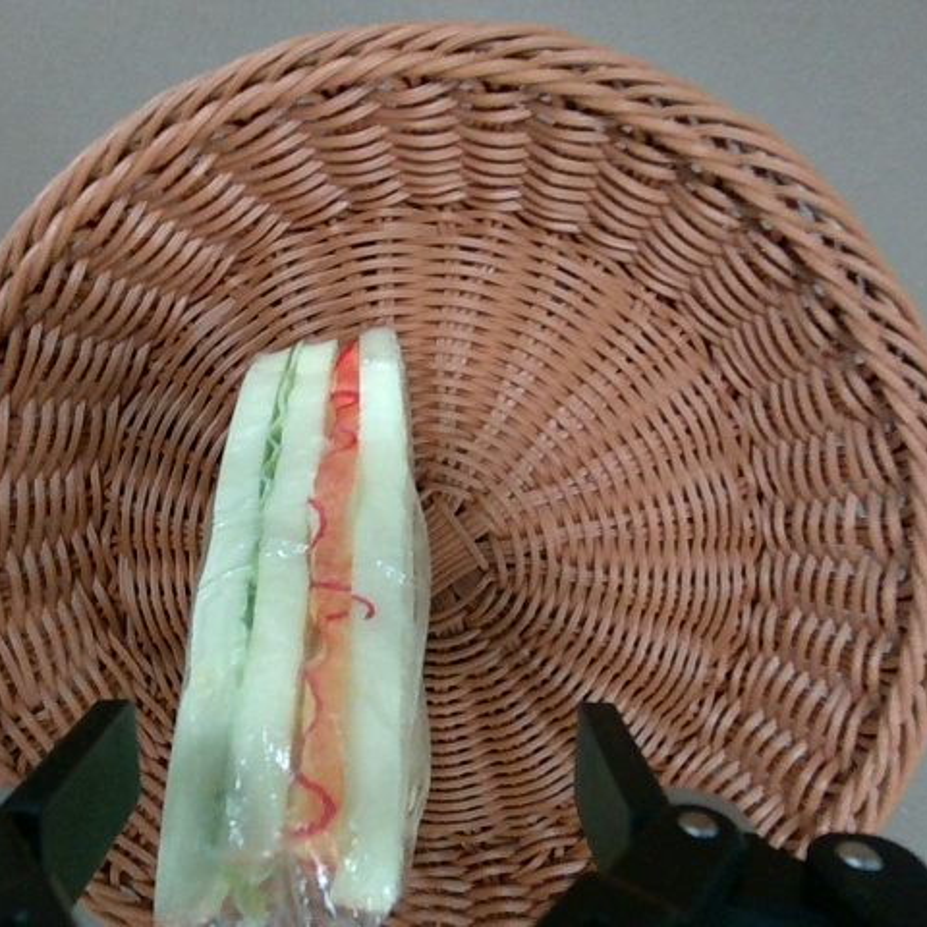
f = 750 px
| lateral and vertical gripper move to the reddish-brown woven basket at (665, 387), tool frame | 0.090 metres to the right, 0.067 metres up |
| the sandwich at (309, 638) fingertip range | 0.020 metres |
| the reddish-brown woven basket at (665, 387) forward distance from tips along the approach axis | 0.082 metres |
